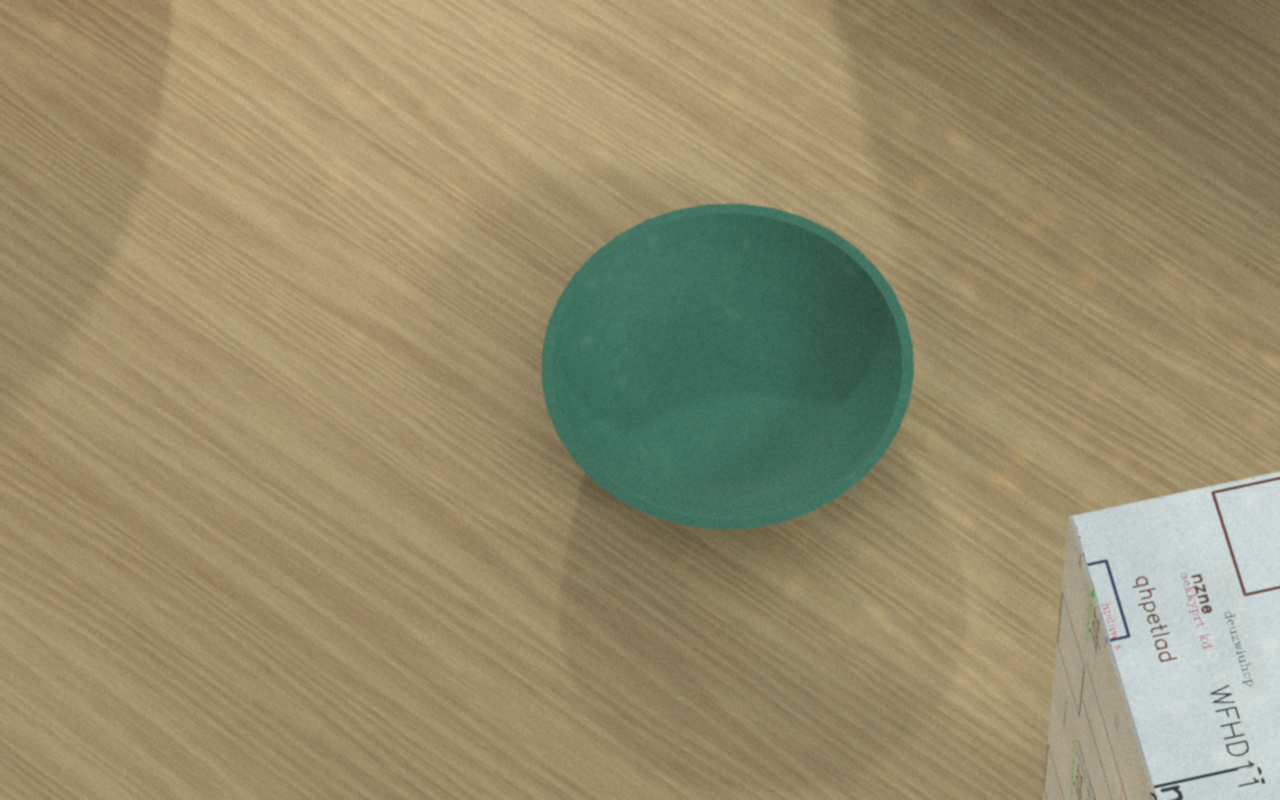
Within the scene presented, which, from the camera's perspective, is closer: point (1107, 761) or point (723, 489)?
point (1107, 761)

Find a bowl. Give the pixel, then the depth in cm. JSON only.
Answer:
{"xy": [727, 366], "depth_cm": 138.1}

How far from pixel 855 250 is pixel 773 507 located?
0.244 feet

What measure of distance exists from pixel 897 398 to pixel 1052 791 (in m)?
0.16

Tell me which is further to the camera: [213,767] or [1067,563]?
[213,767]

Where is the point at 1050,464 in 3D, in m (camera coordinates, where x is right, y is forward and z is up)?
(0.106, 1.369, -0.017)

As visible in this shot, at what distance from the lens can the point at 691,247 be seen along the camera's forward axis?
138.8cm

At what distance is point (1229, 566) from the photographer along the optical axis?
1109mm

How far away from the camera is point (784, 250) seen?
1386 mm

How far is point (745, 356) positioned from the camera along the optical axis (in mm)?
1382

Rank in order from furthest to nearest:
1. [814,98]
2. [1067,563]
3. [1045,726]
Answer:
[814,98], [1045,726], [1067,563]

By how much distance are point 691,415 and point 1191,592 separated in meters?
0.29

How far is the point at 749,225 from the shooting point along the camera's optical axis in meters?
1.39

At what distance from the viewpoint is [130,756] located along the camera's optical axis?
1.34 meters

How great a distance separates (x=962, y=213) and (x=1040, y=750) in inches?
6.20

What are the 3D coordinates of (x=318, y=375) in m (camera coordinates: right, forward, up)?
(-0.084, 1.388, 0.006)

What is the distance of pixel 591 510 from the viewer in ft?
4.48

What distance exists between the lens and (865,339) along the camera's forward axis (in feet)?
4.51
